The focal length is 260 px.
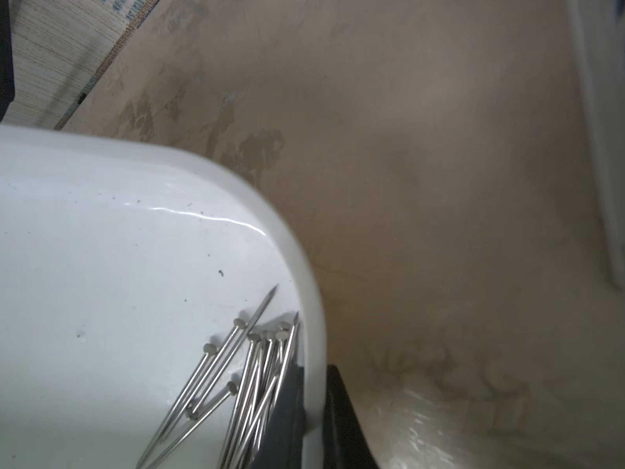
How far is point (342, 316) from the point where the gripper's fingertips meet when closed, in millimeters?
34

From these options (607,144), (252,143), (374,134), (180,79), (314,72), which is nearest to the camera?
(607,144)

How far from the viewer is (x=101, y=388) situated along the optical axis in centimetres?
15.6

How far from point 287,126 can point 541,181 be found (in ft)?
0.386

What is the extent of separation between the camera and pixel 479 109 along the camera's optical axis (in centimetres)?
9.6

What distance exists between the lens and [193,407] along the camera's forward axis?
14.8 centimetres

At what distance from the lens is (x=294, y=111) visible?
0.483ft

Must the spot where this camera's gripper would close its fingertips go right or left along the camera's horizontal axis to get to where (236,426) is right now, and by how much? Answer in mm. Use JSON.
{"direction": "left", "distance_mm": 42}

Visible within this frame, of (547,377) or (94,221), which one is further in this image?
(94,221)

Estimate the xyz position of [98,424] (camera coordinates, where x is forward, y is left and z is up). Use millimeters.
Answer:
(150, 122, -101)

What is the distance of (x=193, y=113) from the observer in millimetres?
208

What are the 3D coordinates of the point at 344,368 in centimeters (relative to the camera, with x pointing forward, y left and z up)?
(12.0, -1.5, -5.7)

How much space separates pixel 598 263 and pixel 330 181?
0.320 ft

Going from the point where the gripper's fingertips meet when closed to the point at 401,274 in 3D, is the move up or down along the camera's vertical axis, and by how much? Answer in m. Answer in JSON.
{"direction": "up", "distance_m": 0.034}

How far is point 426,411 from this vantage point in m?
0.100

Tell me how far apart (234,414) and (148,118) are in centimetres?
25.5

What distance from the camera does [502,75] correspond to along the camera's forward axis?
0.303ft

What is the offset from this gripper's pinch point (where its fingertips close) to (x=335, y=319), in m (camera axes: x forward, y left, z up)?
(0.029, -0.010, 0.012)

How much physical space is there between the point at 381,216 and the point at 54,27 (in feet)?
1.565

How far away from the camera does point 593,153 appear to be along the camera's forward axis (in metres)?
0.078

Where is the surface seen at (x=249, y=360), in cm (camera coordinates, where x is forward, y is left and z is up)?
(14.1, 3.4, -6.3)

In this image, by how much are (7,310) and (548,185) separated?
0.882 feet

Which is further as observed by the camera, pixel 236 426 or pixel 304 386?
pixel 236 426

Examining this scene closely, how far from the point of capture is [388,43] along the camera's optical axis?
0.117 meters

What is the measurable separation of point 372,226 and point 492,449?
83mm

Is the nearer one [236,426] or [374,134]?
[374,134]

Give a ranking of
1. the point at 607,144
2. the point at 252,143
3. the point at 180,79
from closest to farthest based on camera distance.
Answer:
the point at 607,144 → the point at 252,143 → the point at 180,79
